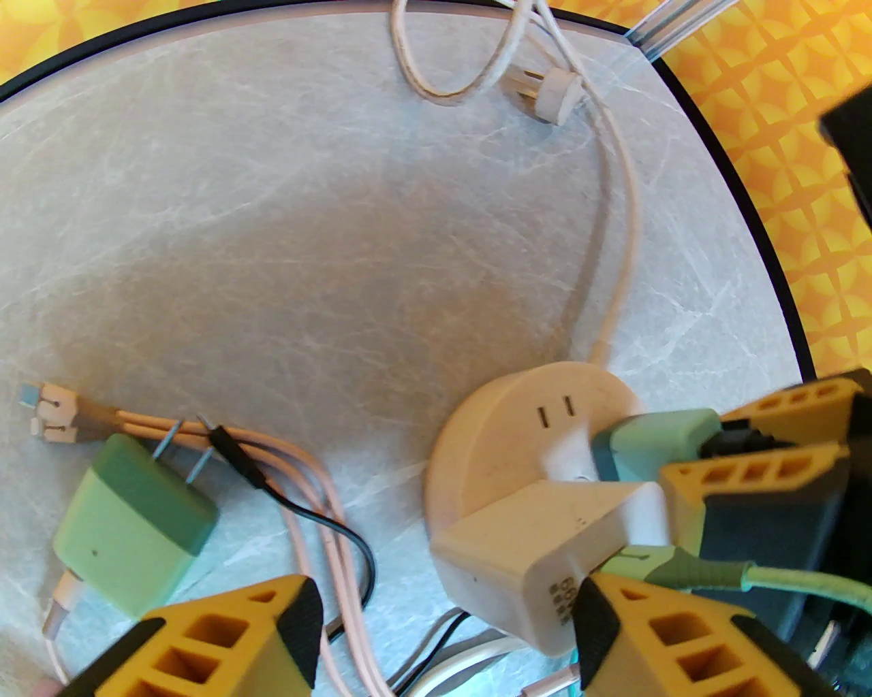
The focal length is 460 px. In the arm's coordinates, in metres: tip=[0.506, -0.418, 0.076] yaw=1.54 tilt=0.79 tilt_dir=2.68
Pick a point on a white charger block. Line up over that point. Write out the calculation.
White charger block: pixel (516, 560)
Spot straight below the gripper: (343, 538)
Offset right in the image ≈ 0.021 m
Offset up in the image ≈ 0.003 m
Image right, in the arm's axes = (cos(yaw), sin(yaw)) = (cos(1.54), sin(1.54)) = (0.031, 1.000)
Image up, in the arm's axes = (-sin(yaw), cos(yaw)) = (-1.000, 0.031)
Move = offset right × image right + offset up × image up = 0.021 × (0.031, 1.000) + 0.003 × (-1.000, 0.031) = (-0.002, 0.021) m
New position = tip + move = (0.506, -0.418) + (-0.002, 0.021) = (0.504, -0.397) m
Length of the move = √((-0.002)² + 0.021²) = 0.021 m
Lined up before moving (within 0.02 m)? 0.021 ≥ 0.02, so no
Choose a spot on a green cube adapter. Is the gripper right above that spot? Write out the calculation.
Green cube adapter: pixel (134, 528)
Spot straight below the gripper: (343, 538)
Offset right in the image ≈ -0.067 m
Offset up in the image ≈ 0.003 m
Image right, in the arm's axes = (cos(yaw), sin(yaw)) = (cos(1.54), sin(1.54)) = (0.031, 1.000)
Image up, in the arm's axes = (-sin(yaw), cos(yaw)) = (-1.000, 0.031)
Move = offset right × image right + offset up × image up = -0.067 × (0.031, 1.000) + 0.003 × (-1.000, 0.031) = (-0.005, -0.067) m
New position = tip + move = (0.506, -0.418) + (-0.005, -0.067) = (0.501, -0.485) m
Length of the move = √((-0.005)² + (-0.067)²) = 0.067 m
Lined up (within 0.02 m)? 0.067 ≥ 0.02, so no
